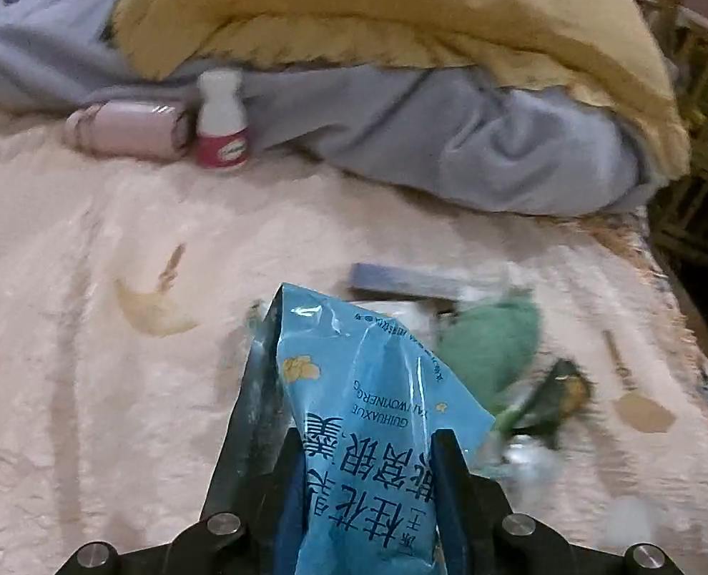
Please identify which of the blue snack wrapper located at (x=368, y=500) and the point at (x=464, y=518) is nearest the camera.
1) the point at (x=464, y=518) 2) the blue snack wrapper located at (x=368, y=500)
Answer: 1
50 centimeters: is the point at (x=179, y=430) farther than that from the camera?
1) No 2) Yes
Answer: 1
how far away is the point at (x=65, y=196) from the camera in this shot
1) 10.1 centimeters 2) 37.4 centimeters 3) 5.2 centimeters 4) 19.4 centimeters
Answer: 2
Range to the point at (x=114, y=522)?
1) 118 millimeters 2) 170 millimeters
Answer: 2
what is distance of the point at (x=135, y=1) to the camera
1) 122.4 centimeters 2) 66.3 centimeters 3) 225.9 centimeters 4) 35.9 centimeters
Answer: 4
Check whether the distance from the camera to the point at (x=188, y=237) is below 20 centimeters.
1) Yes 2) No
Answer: 2
